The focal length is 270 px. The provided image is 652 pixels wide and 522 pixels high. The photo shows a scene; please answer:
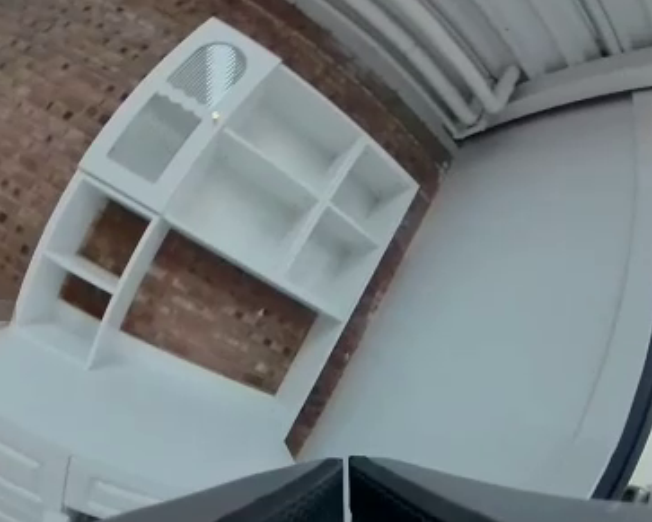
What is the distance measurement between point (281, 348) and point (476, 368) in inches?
32.17

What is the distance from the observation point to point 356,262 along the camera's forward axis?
110.6 centimetres

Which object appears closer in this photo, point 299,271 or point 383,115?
point 299,271

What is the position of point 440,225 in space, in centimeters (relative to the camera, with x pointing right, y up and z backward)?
(59.4, 20.2, -137.3)

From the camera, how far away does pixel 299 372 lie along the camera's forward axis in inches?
40.22

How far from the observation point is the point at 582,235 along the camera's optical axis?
73.2cm

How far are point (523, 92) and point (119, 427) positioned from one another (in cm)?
215.2

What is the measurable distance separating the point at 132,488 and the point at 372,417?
0.899 metres

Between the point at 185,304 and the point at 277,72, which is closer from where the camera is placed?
the point at 277,72

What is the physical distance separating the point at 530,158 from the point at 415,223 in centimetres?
67.8

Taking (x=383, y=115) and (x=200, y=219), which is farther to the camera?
(x=383, y=115)

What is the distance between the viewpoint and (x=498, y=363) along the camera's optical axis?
0.740 metres

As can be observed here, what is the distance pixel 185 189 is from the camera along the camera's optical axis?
832 millimetres

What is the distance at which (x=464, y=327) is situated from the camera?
0.923 metres

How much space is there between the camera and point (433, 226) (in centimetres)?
141.8

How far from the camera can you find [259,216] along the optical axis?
107.1 cm

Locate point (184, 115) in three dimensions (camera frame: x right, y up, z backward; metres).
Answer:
(-0.421, 0.451, -0.760)

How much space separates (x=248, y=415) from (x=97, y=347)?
577mm

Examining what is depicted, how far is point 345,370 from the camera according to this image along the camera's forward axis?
1301 millimetres

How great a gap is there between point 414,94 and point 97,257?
1687 millimetres

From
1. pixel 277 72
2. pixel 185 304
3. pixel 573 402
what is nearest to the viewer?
pixel 573 402

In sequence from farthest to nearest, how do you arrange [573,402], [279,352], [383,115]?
[383,115]
[279,352]
[573,402]

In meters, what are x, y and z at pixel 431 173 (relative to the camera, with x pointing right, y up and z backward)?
(0.617, 0.540, -1.565)
